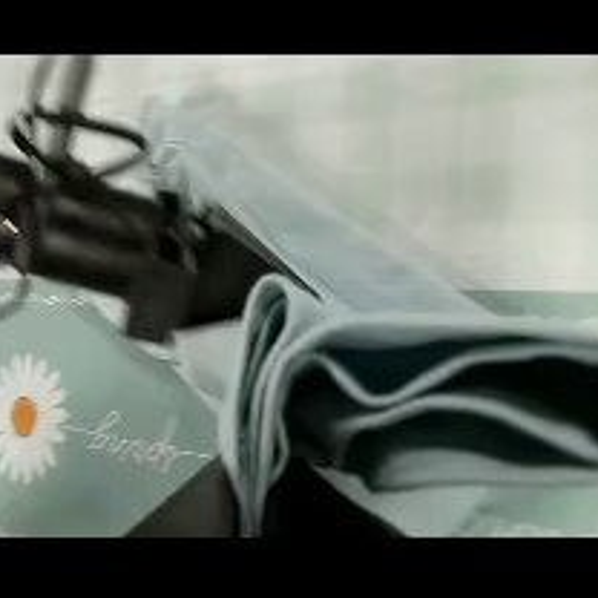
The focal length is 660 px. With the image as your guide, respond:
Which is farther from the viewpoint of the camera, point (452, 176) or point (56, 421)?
point (56, 421)

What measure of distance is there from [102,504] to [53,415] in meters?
0.10

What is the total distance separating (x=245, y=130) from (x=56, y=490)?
1.177ft

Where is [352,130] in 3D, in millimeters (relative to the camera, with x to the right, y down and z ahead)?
(37, -120, 481)

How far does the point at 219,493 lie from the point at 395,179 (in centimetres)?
34.4

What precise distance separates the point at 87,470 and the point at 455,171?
1.277ft

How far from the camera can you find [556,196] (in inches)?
15.96

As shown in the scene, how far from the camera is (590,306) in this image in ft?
1.27

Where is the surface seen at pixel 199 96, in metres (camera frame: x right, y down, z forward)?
(-0.084, -0.170, 0.559)

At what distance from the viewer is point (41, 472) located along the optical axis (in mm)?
591

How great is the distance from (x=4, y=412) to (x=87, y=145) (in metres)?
0.28

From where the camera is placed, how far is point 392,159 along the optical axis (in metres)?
0.46

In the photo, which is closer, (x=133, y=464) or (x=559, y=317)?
(x=559, y=317)

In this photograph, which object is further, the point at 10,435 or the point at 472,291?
the point at 10,435

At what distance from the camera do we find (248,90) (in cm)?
53.4

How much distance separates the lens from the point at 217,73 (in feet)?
1.81

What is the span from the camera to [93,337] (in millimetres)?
583

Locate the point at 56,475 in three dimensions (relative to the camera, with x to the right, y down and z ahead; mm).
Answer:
(-222, 162, 581)

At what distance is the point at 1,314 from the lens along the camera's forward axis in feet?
2.17

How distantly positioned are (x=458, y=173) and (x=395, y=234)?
0.178ft

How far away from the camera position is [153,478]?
1.716 feet
